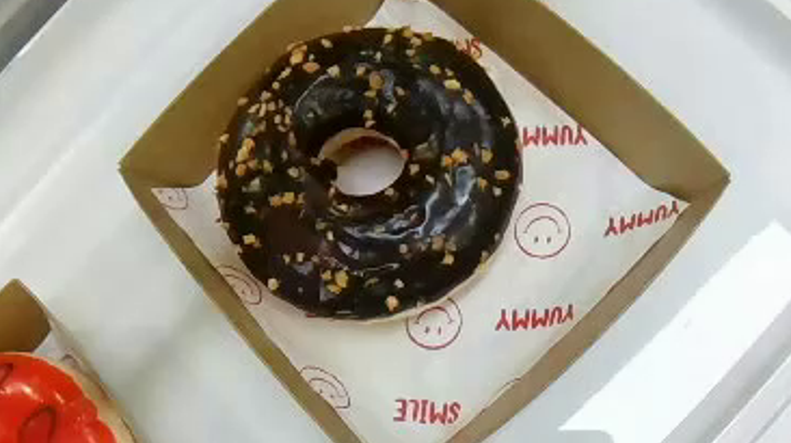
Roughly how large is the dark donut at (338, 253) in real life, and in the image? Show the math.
Actual size ≈ 8.9 cm
Opposite edges: (219, 173), (519, 173)
Apparent size = 519 - 219 = 300 px
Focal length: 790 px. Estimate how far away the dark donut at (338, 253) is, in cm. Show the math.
Distance from the camera = focal length · actual size / apparent size = 790 · 8.9 / 300 = 23.4 cm
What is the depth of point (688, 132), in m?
0.21
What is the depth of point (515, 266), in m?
0.23
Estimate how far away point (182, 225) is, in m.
0.25
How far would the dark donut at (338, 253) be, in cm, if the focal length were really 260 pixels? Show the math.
Distance from the camera = focal length · actual size / apparent size = 260 · 8.9 / 300 = 7.7 cm
